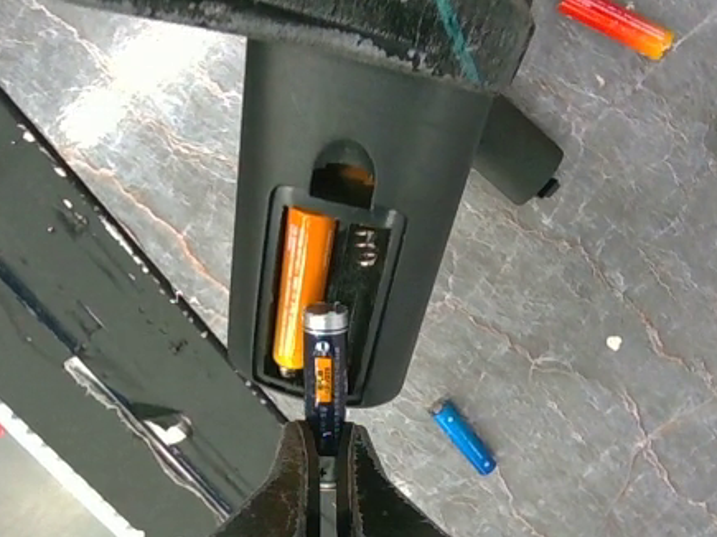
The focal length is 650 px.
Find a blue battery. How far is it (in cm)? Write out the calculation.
Pixel: (463, 437)
Endpoints: (437, 403), (491, 472)
Size in pixels = √((491 − 437)² + (472 − 403)²) = 88 px
Actual size ≈ 4.4 cm
Depth = focal length × actual size ÷ size in pixels = 650 × 4.4 ÷ 88 = 32.5 cm
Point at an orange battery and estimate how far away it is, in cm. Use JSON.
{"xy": [584, 5], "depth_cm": 22.8}
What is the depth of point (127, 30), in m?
0.256
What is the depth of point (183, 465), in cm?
34.1
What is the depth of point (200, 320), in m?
0.308
